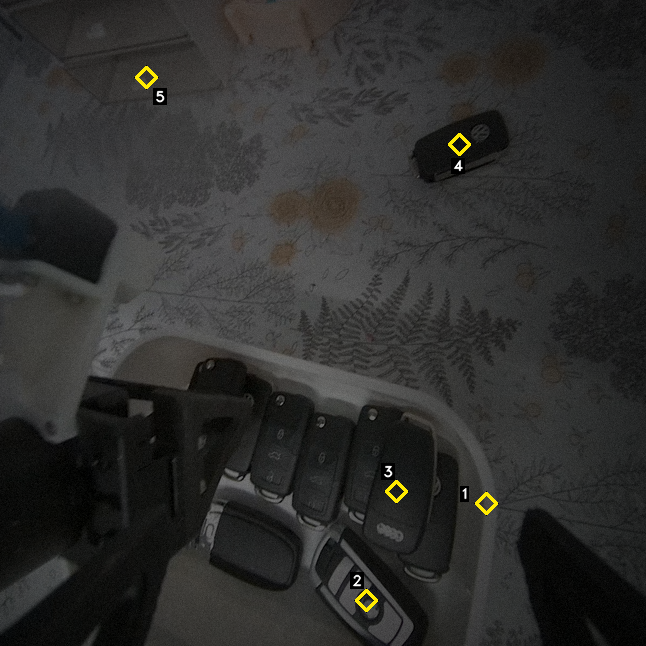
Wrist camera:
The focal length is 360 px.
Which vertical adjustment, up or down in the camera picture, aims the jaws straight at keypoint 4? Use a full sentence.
In the camera picture, the jaws need to travel toward keypoint 4 by going up.

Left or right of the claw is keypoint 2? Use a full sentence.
To reach keypoint 2, the hand has to go right.

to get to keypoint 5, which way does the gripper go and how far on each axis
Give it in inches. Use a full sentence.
To touch keypoint 5, the robot must shift its gripper 7.6 in to the left, 5.1 in up and 13.6 in forward.

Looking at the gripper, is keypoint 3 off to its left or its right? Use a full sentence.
To bring the tool in line with keypoint 3, nudge it right.

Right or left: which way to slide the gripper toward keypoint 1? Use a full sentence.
Keypoint 1 is positioned to the gripper's right.

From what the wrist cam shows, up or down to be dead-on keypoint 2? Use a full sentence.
Per the wrist feed, pointing the jaws at keypoint 2 needs a move down.

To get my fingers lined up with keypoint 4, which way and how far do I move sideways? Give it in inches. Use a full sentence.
Seen from the wrist camera, keypoint 4 is offset from the fingertips by 3.2 in to the right.

